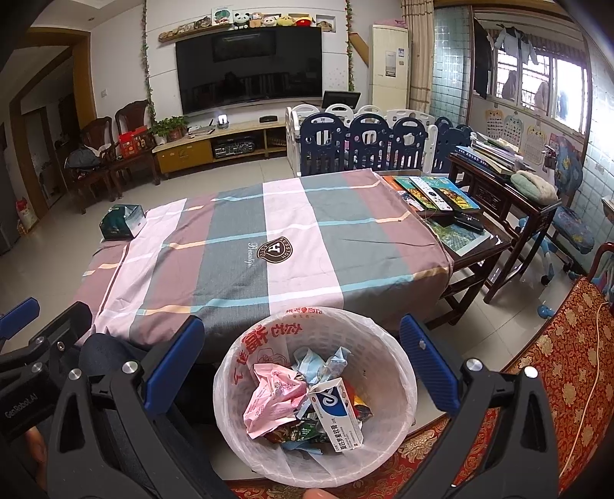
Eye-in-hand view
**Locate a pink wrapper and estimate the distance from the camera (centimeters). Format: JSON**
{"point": [273, 399], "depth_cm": 29.5}

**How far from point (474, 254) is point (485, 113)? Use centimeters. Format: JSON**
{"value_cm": 362.4}

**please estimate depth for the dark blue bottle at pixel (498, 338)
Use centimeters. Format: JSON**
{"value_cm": null}

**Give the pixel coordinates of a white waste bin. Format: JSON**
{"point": [388, 369]}

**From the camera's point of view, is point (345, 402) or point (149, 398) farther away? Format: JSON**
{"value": "point (345, 402)"}

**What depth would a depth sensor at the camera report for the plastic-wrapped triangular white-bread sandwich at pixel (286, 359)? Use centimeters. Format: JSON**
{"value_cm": null}

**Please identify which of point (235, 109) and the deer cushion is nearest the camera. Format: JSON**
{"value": null}

